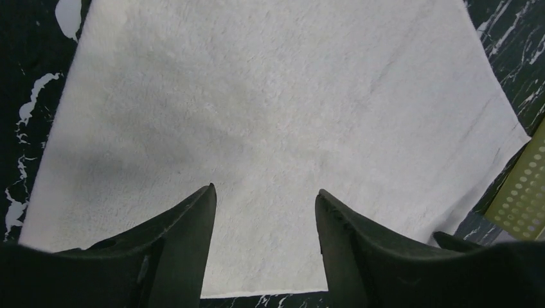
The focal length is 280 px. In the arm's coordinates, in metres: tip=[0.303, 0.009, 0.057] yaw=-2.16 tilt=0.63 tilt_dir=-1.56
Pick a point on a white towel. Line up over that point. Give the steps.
White towel: at (277, 99)
Spot straight below the gripper: (231, 156)
Offset right in the picture ~ 0.033 m
Offset up in the picture ~ 0.033 m
Picture right, in the arm's axes = (cos(yaw), sin(yaw)) = (cos(-2.16), sin(-2.16)) = (-0.556, -0.831)
Picture up, in the arm's axes = (-sin(yaw), cos(yaw)) = (0.831, -0.556)
Move = offset right * picture right + offset up * picture up = 0.033 * (-0.556, -0.831) + 0.033 * (0.831, -0.556) = (0.009, -0.046) m
Goal = tip + move = (0.303, 0.009) + (0.009, -0.046) = (0.312, -0.037) m
Distance to move = sqrt(0.009**2 + (-0.046)**2) = 0.047 m
Lined up to begin with (within 0.02 m)? 0.047 >= 0.02, so no
